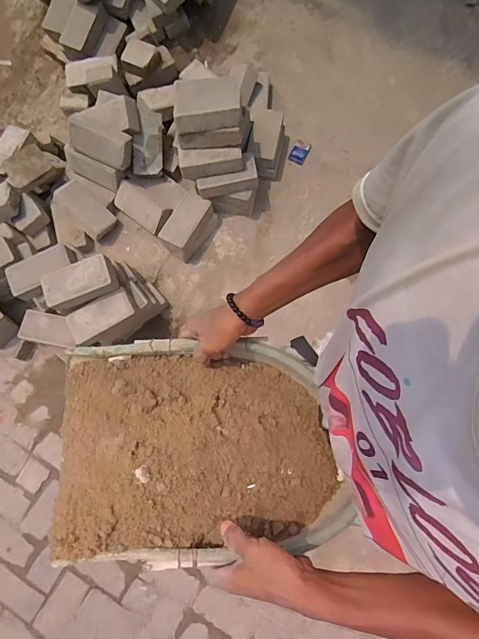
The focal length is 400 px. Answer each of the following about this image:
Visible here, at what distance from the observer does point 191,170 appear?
130.0cm

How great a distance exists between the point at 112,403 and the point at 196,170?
37.93 inches

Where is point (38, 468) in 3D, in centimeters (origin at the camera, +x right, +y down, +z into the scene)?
(-67.6, 50.3, 131.8)

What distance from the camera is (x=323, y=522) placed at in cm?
52.0

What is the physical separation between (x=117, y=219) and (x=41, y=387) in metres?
0.657

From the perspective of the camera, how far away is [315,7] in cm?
147.1

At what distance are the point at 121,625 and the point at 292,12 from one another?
215.4cm

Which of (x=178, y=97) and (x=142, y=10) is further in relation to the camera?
(x=142, y=10)

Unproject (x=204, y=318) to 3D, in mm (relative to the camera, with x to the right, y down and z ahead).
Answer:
(-45, -1, 520)

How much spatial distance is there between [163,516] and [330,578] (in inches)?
8.11

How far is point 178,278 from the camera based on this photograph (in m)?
1.437

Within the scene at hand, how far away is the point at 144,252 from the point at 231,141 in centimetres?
49.0

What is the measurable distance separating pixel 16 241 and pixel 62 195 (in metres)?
0.233

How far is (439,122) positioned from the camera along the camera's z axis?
0.858ft

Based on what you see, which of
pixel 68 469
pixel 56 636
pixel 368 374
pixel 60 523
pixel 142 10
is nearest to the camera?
pixel 368 374

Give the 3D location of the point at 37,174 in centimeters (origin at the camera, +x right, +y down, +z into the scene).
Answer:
(-65.7, -46.9, 131.7)

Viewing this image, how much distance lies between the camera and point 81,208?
4.585 feet

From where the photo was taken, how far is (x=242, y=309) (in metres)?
0.495

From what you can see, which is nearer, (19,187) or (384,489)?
(384,489)

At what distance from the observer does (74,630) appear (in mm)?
1183

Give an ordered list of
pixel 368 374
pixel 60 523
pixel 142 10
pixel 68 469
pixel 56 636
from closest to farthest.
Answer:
pixel 368 374
pixel 60 523
pixel 68 469
pixel 56 636
pixel 142 10

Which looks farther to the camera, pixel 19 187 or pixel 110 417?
pixel 19 187

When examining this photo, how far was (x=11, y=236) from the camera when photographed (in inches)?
54.77
